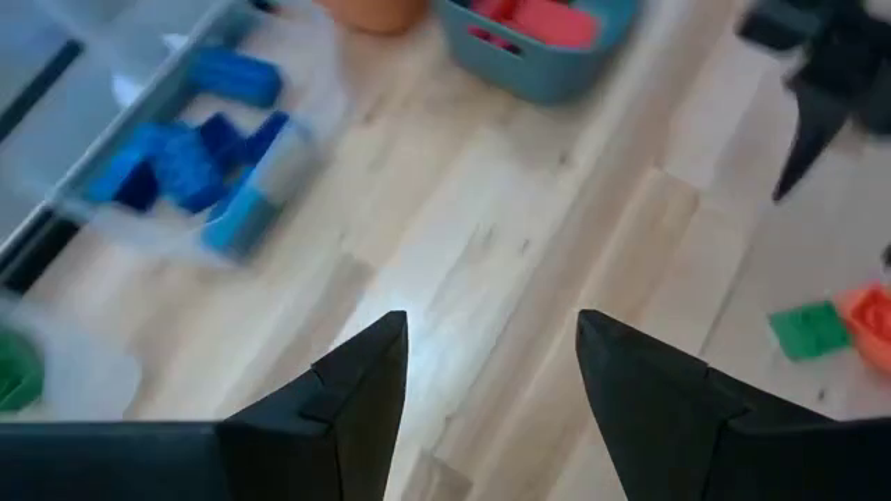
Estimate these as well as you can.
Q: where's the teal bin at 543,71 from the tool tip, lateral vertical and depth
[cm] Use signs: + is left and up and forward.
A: -5.3, 6.8, 23.6
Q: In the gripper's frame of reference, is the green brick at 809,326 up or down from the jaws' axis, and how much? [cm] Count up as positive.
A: -8.6
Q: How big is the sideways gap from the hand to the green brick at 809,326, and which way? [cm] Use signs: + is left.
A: -22.0
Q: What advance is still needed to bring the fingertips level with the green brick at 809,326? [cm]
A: 15.8
